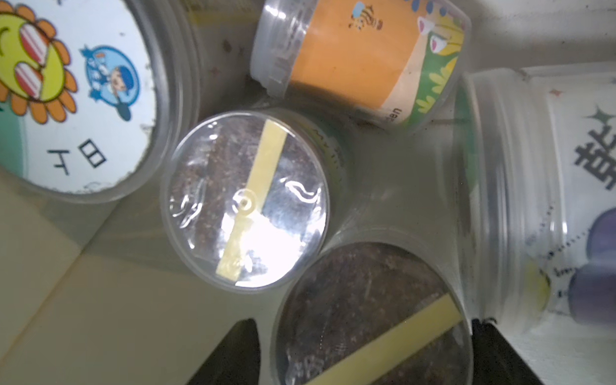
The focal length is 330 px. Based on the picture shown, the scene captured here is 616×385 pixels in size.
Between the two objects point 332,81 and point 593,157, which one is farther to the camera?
point 332,81

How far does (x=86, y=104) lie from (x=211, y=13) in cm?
4.4

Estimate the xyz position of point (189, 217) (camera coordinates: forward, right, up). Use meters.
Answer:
(0.109, -0.034, -0.006)

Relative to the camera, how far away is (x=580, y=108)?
3.09 inches

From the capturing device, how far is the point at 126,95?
10.0cm

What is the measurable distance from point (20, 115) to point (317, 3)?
0.093 m

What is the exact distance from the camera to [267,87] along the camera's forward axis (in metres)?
0.117

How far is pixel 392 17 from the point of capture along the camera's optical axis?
0.100 meters

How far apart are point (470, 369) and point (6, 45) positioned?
0.143 meters

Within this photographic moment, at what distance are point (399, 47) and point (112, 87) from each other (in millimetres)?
85

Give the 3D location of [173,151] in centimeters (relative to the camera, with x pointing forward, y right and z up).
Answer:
(10.9, -4.0, 1.2)

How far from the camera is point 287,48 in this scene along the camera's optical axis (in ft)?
0.346

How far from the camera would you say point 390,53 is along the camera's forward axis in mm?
103

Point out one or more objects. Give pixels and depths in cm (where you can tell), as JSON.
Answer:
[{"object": "yellow strip", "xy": [244, 200], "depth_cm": 10.5}, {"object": "small orange-labelled clear tub", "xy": [364, 31]}, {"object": "sunflower sticker lid", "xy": [30, 41], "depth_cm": 10.0}]

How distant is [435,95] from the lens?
0.109m

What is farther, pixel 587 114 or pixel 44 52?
pixel 44 52

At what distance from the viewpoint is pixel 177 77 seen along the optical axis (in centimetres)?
10.0
